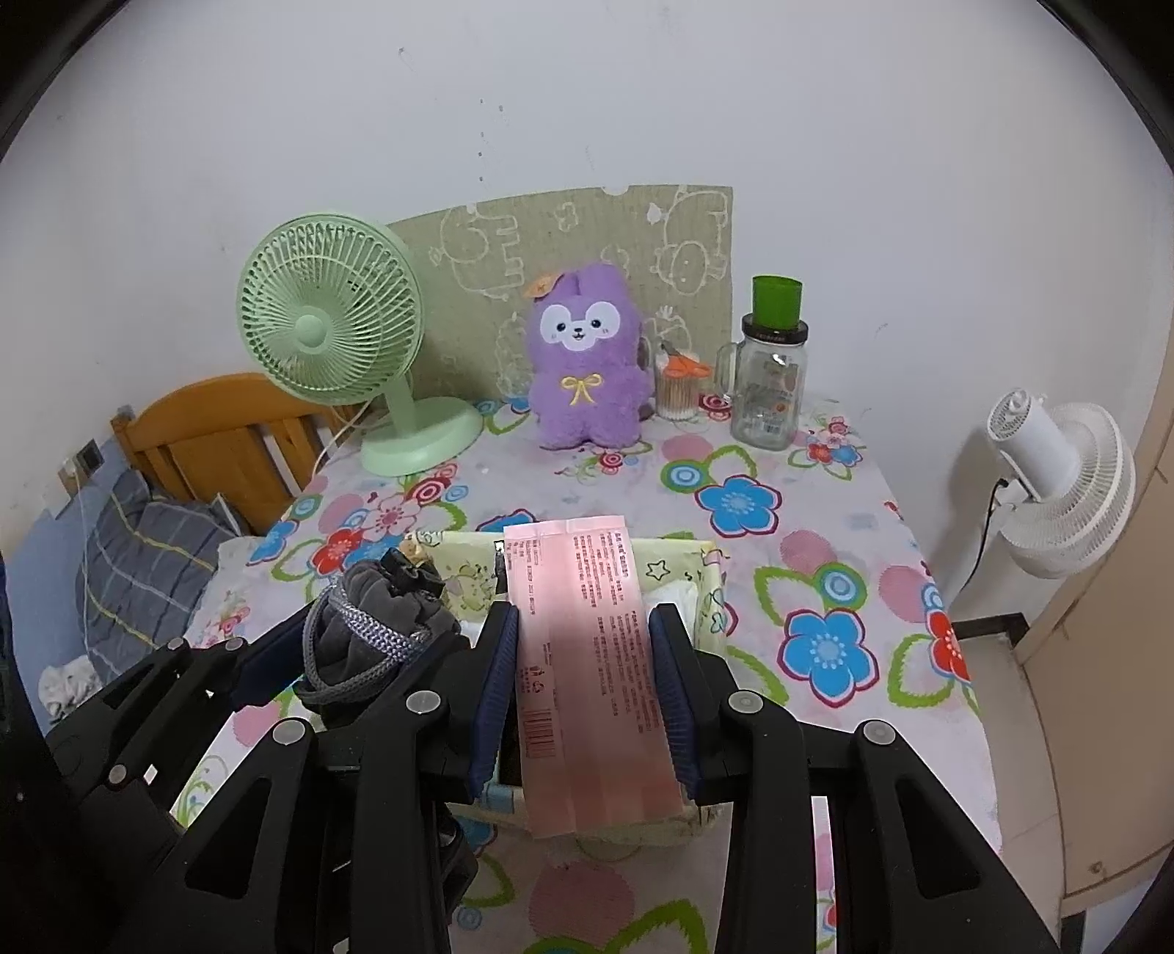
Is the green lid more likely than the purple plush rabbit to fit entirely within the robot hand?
Yes
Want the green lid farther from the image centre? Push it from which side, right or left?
Left
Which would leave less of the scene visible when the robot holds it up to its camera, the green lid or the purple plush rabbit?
The purple plush rabbit
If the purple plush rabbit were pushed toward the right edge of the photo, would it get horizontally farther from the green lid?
No
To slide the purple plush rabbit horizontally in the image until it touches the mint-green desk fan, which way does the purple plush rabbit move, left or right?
Left
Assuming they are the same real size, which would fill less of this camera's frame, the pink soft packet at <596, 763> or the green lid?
The green lid
